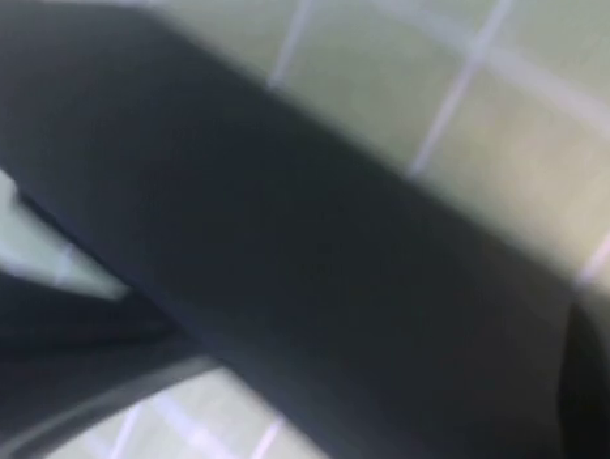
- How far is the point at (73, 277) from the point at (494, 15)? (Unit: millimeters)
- 171 mm
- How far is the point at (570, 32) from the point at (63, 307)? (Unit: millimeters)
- 144 mm
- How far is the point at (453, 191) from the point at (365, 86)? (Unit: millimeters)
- 36 mm
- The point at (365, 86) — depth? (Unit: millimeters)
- 203 mm
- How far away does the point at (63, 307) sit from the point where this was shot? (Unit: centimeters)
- 21.3 cm
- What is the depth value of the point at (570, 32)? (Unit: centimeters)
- 17.4 cm
